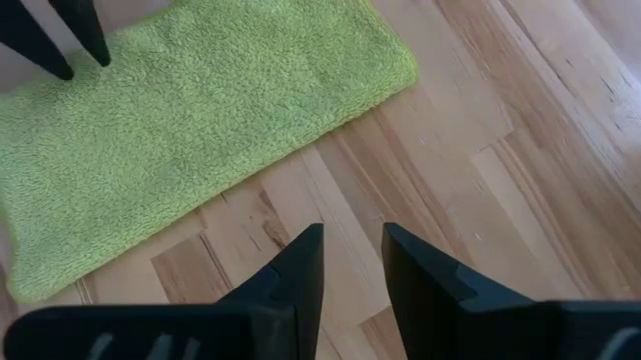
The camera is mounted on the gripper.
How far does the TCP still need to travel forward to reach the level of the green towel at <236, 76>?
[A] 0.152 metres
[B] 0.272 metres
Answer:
[A] 0.152 metres
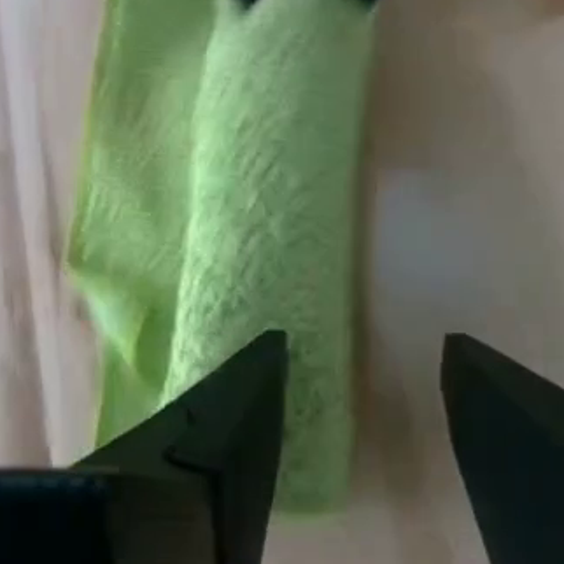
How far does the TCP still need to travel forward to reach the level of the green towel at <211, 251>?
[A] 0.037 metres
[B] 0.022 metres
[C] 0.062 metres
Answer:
[B] 0.022 metres
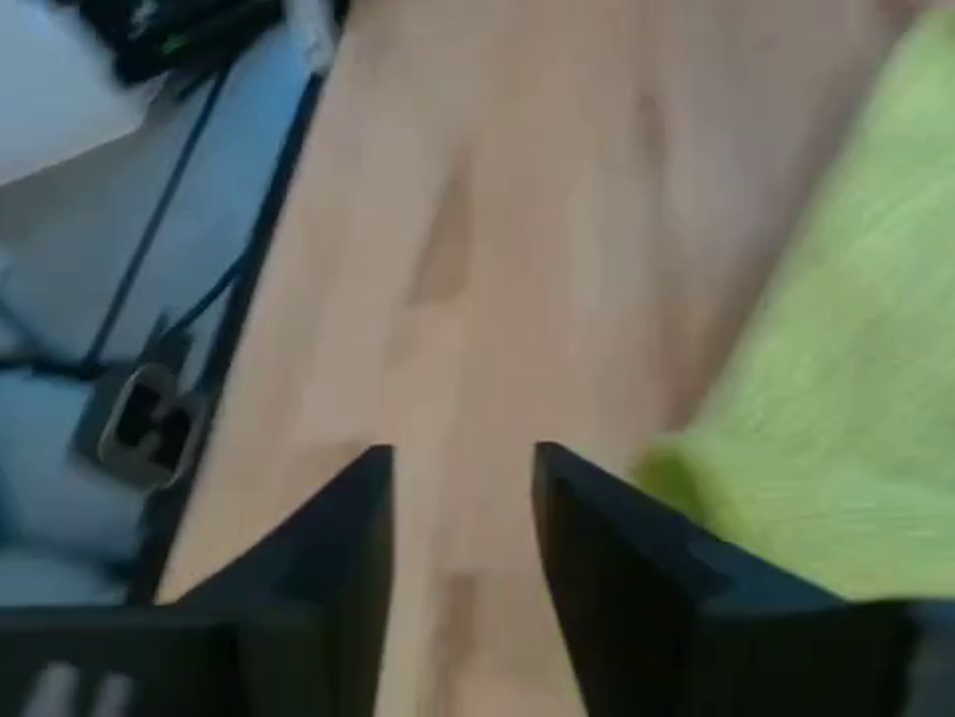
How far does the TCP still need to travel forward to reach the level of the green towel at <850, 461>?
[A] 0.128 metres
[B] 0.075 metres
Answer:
[B] 0.075 metres
